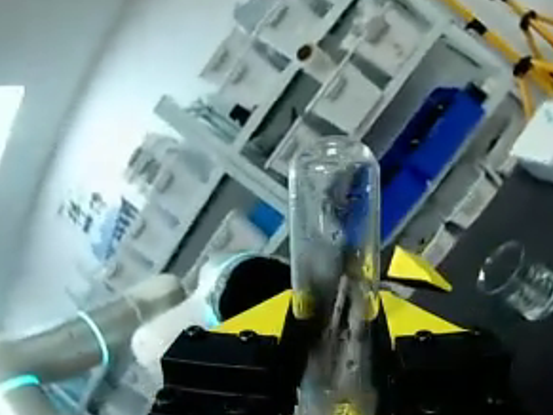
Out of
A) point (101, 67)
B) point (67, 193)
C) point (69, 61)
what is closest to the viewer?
point (69, 61)

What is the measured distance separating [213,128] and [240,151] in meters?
0.327

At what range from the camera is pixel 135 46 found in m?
2.383

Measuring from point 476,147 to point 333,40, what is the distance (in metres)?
0.964

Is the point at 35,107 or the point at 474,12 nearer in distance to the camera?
the point at 474,12

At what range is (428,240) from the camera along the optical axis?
2.094m

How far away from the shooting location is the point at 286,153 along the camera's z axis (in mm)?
1862

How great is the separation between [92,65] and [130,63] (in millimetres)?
333

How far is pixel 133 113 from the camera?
251.0cm

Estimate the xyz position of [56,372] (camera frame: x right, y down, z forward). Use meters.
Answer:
(-0.369, 0.279, 0.550)

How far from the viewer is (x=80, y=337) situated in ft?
1.964

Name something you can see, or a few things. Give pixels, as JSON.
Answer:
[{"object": "test tube", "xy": [339, 374]}, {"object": "small glass beaker", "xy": [521, 276]}]

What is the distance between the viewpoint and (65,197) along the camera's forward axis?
281.8cm

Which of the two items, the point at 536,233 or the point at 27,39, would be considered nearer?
the point at 536,233

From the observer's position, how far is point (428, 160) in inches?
65.84

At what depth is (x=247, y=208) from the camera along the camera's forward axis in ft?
7.903

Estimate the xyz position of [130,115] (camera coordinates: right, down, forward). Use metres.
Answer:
(-0.997, -0.583, 2.521)

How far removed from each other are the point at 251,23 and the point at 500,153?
1601mm
